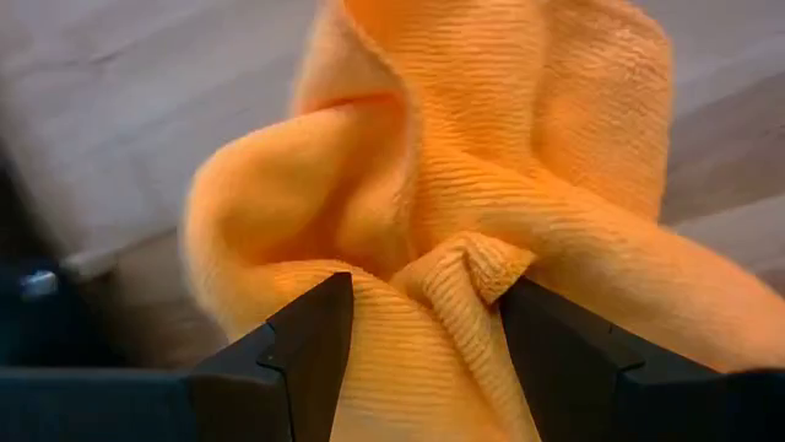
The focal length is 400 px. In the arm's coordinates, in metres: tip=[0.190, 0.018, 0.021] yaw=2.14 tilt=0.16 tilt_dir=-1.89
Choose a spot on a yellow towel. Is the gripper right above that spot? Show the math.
Yellow towel: pixel (456, 171)
Where the gripper would land: (432, 293)
Error right in the image ≈ 0.006 m
Error up in the image ≈ 0.033 m
Image right, in the arm's axes = (cos(yaw), sin(yaw)) = (cos(2.14), sin(2.14)) = (-0.539, 0.842)
Image up, in the arm's axes = (-sin(yaw), cos(yaw)) = (-0.842, -0.539)
Move = error right × image right + error up × image up = 0.006 × (-0.539, 0.842) + 0.033 × (-0.842, -0.539) = (-0.031, -0.013) m
New position = tip + move = (0.190, 0.018) + (-0.031, -0.013) = (0.159, 0.005) m
Distance to move = √((-0.031)² + (-0.013)²) = 0.034 m
Lined up (within 0.02 m)? 0.034 ≥ 0.02, so no
